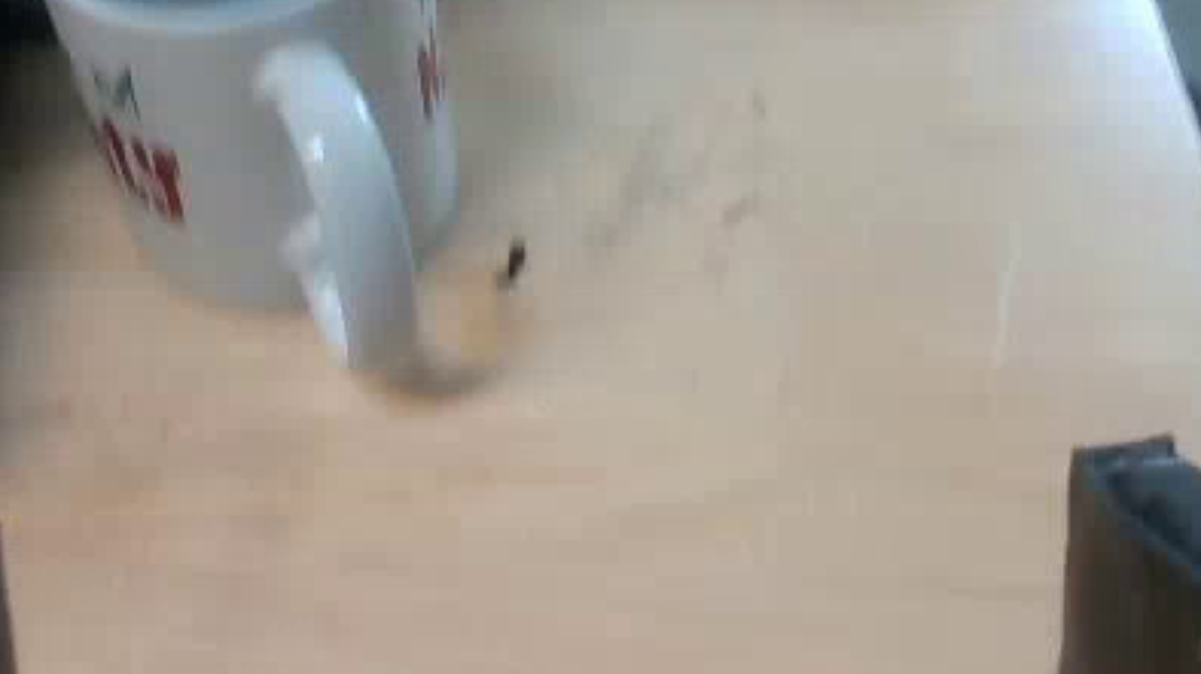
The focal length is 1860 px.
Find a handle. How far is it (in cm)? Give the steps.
Location: (349, 251)
Edges: (311, 44), (369, 371)
Size in the image = √((369 − 311)² + (371 − 44)²) = 332 px
Real size ≈ 7.0 cm
Distance = focal length × real size ÷ size in the image = 1860 × 7.0 ÷ 332 = 39.2 cm
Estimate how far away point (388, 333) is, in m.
0.38
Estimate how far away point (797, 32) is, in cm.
47.6
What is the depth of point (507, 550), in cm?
37.8
